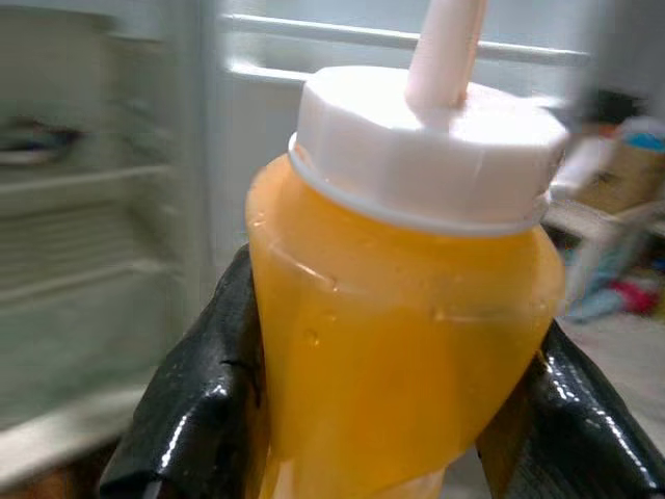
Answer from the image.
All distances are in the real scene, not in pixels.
- How much is the distance from point column 127, row 204 to point column 403, row 474?
- 83.5 centimeters
- Between point column 207, row 29 and point column 127, row 204, how much farther out is the latter?
- 39.9 centimeters
- Which one is farther, camera-wise: point column 526, row 271 or point column 273, row 35?
- point column 273, row 35
